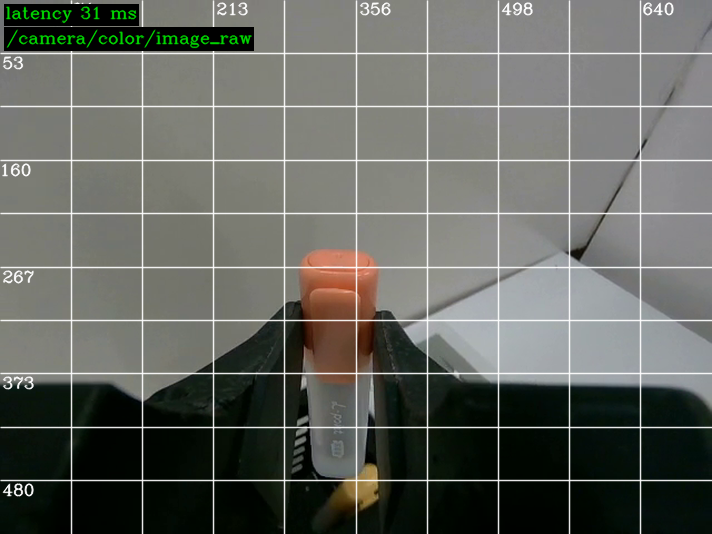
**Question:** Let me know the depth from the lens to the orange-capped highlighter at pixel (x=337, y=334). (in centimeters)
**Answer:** 14.0 cm

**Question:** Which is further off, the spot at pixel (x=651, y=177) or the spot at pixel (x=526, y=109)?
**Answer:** the spot at pixel (x=651, y=177)

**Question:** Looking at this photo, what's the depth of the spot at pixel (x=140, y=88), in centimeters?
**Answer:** 20.6 cm

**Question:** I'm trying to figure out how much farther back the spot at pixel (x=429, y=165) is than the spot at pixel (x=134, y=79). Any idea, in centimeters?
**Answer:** 17.8 cm

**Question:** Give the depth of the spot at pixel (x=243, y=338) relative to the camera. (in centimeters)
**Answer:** 36.4 cm

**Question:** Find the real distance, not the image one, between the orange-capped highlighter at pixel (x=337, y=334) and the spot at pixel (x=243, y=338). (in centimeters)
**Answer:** 24.4 cm

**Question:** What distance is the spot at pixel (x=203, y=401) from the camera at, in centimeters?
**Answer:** 7.1 cm

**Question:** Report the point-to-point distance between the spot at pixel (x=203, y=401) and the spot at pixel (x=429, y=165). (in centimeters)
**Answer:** 34.1 cm

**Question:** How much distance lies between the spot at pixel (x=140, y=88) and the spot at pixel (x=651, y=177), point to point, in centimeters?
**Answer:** 71.7 cm

